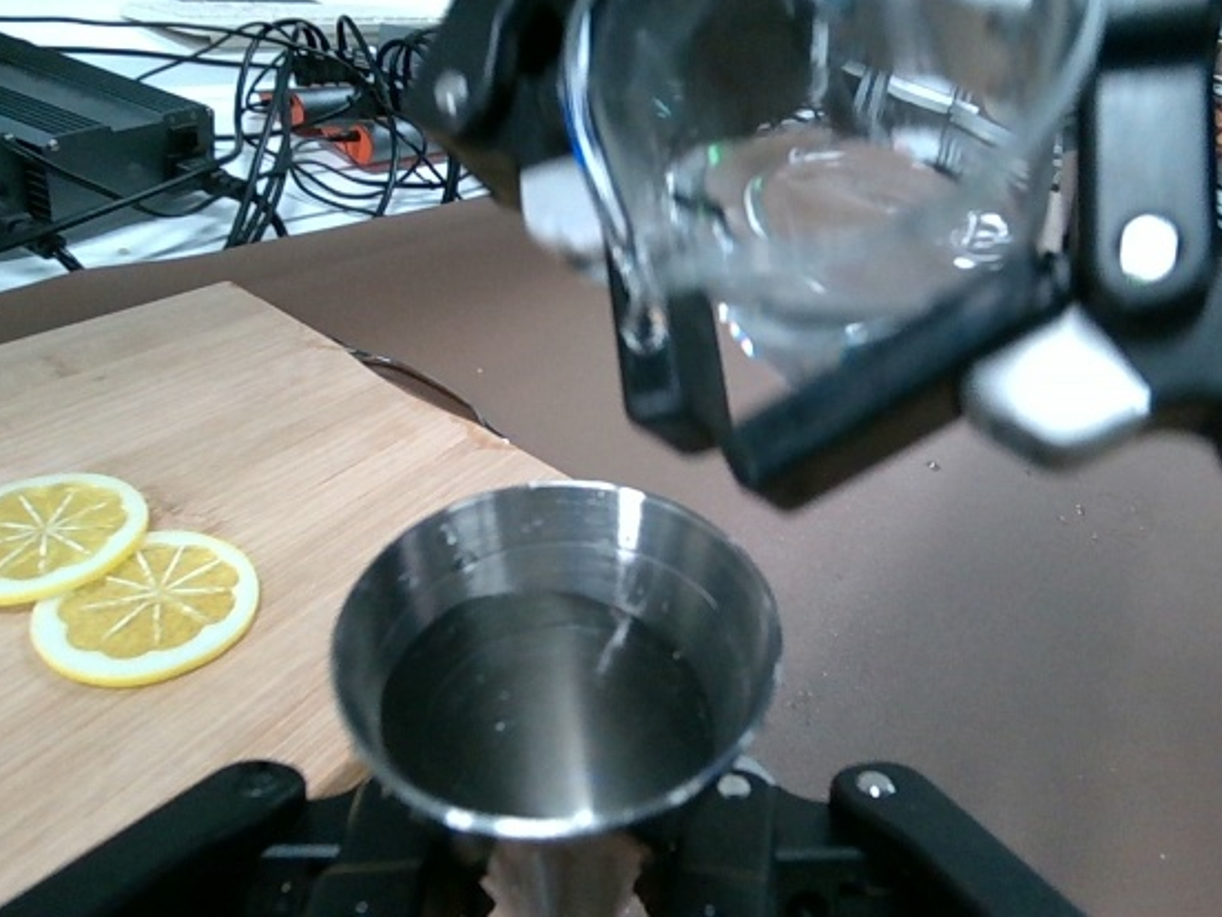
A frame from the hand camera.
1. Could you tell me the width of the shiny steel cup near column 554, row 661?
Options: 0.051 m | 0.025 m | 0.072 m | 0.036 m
0.051 m
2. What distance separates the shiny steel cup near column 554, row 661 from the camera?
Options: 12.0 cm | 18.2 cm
12.0 cm
